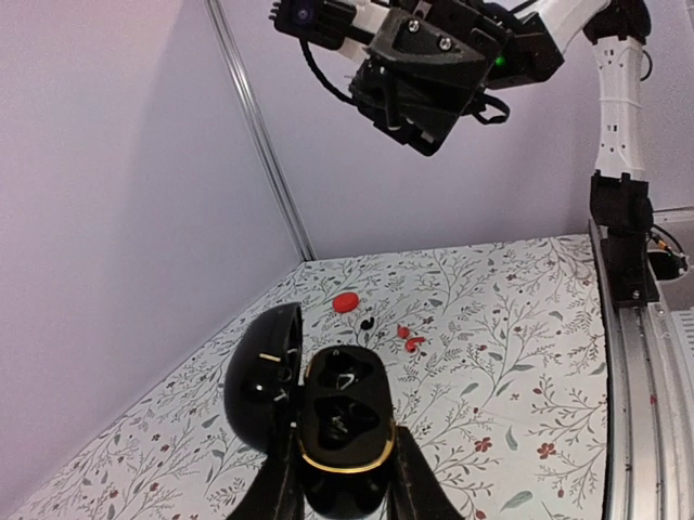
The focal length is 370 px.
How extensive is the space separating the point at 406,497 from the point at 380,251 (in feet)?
2.87

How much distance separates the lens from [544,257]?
580 millimetres

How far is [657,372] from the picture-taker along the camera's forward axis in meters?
0.28

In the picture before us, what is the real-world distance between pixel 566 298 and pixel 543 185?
291mm

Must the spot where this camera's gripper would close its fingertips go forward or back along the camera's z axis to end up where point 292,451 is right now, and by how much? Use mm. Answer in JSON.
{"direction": "back", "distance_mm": 23}

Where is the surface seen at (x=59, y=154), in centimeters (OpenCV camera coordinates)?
(-52.2, -18.5, 52.2)

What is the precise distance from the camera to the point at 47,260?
19.70 inches

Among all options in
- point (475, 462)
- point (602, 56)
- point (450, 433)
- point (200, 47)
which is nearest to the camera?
point (475, 462)

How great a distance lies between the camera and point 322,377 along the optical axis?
0.316 ft

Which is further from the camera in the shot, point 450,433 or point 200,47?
point 200,47

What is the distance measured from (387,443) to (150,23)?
3.119ft

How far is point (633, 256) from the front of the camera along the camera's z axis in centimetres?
40.9

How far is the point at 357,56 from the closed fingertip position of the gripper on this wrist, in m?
0.23

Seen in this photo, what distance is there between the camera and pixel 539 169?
0.64m

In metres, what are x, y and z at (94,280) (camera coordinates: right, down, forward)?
(-0.456, 0.046, 0.572)

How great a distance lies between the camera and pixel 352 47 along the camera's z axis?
22.2 cm

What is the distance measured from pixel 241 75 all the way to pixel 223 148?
0.22m

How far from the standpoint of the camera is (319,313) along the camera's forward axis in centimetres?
68.5

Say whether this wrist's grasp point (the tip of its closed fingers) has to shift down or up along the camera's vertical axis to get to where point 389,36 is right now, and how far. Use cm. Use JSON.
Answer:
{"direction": "up", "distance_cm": 15.9}

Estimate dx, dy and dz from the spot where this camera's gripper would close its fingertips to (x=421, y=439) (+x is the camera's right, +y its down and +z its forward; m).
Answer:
(0.079, 0.138, 0.250)

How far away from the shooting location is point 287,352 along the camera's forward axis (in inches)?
3.57

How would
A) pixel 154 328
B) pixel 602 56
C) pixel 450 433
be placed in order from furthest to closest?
pixel 154 328 > pixel 602 56 > pixel 450 433

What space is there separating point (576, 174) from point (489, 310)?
351 millimetres

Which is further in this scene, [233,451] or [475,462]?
[233,451]

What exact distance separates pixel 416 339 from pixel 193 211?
1.806 feet

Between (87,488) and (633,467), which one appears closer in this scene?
(633,467)

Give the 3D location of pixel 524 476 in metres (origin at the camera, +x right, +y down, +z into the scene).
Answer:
(0.157, 0.193, 0.257)
